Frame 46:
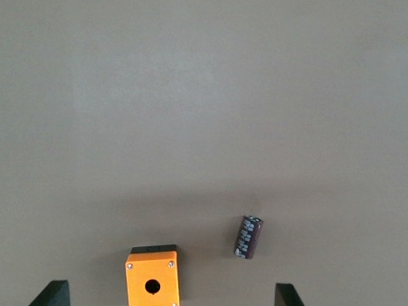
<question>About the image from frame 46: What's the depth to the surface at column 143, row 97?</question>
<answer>532 mm.</answer>
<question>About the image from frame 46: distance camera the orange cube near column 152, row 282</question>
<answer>498 mm.</answer>
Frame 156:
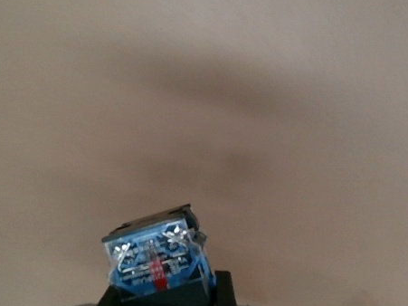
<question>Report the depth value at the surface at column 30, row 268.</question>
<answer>447 mm.</answer>
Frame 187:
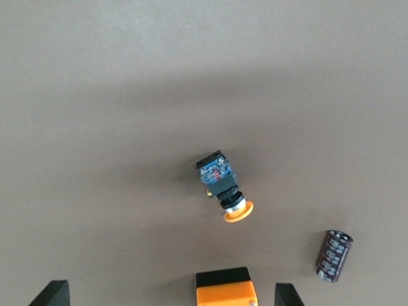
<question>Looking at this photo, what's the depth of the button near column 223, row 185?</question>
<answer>403 mm.</answer>
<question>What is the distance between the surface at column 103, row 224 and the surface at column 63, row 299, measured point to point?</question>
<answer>307 mm.</answer>
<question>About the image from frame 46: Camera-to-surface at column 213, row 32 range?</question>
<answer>531 mm.</answer>
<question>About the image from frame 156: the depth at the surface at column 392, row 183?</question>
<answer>382 mm.</answer>
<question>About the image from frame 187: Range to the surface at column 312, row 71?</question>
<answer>402 mm.</answer>
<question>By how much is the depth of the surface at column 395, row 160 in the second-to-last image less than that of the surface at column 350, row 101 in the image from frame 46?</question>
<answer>176 mm.</answer>
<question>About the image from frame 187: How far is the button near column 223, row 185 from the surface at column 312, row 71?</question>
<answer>164 mm.</answer>
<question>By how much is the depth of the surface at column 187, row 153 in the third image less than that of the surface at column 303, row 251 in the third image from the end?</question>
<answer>141 mm.</answer>
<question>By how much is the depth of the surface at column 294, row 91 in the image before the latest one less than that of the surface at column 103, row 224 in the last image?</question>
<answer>81 mm.</answer>
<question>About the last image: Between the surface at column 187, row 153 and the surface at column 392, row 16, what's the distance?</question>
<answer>274 mm.</answer>
